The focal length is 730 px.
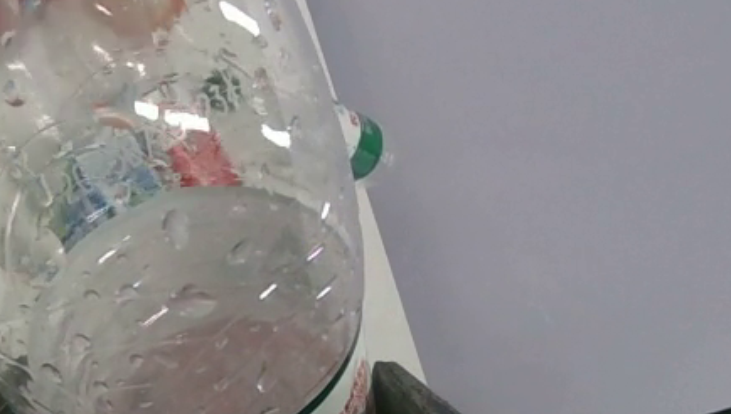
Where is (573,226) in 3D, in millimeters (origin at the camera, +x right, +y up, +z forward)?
(190, -20, 726)

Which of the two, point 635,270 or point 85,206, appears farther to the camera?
point 635,270

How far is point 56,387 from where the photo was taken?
10.1 centimetres

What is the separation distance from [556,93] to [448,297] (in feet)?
0.754

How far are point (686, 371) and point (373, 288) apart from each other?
11.64 inches

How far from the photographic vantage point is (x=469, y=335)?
0.795 m

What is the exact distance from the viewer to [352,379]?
0.113 metres

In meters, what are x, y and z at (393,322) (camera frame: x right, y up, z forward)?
(0.027, -0.121, 0.775)

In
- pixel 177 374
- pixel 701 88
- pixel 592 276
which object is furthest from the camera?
pixel 592 276

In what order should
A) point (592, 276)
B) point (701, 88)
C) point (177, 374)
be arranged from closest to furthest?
point (177, 374), point (701, 88), point (592, 276)

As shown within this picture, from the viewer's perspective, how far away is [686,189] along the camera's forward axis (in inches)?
26.70

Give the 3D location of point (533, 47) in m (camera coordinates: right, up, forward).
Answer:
(0.146, 0.141, 0.711)

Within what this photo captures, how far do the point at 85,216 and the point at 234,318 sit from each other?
0.028m

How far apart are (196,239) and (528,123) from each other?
2.118 feet

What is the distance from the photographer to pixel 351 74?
79.6 cm

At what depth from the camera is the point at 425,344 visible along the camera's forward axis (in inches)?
32.24

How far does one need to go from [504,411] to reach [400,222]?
0.756ft

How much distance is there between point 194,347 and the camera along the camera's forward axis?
0.337 feet

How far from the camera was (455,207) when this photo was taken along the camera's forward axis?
2.535 ft

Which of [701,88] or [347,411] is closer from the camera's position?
[347,411]

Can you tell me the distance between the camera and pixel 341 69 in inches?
31.53

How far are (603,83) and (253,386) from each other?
64.1 cm

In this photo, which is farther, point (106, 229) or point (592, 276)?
point (592, 276)
